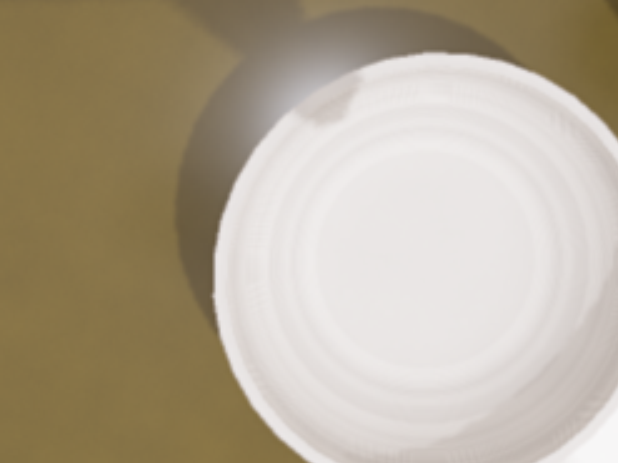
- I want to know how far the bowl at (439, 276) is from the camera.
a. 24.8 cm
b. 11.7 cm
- a
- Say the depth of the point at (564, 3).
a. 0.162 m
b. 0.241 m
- b
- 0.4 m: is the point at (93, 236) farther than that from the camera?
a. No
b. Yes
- a
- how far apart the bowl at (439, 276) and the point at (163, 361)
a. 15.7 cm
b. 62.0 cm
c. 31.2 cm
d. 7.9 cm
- d
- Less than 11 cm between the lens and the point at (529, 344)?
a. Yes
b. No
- b
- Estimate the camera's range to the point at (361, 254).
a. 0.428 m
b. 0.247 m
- b
